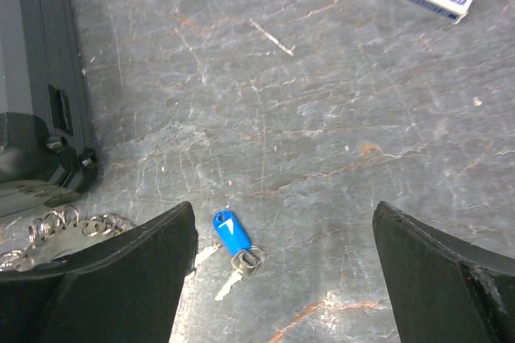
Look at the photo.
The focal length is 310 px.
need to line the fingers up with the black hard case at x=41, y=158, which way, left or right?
left

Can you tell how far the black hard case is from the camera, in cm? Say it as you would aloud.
twenty-four centimetres

